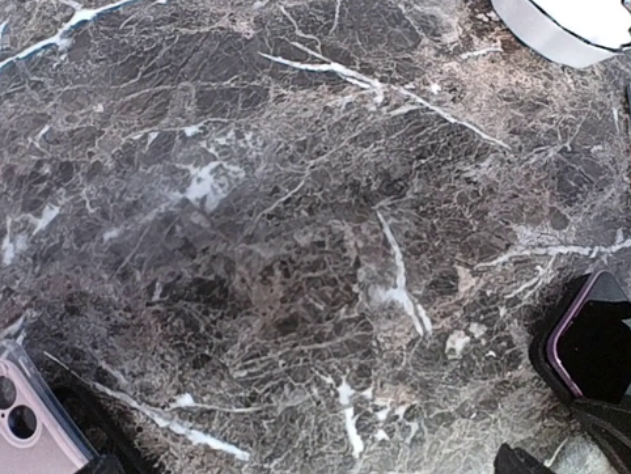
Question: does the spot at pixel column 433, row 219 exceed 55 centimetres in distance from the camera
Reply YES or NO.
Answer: NO

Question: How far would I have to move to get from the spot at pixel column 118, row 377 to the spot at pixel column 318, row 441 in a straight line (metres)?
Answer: 0.104 metres

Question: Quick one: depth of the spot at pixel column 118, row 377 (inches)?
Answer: 7.8 inches

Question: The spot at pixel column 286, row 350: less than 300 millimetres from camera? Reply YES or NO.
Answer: YES

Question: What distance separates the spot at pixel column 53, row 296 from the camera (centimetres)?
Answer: 20.4 centimetres

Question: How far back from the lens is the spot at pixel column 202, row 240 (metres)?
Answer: 0.225 metres

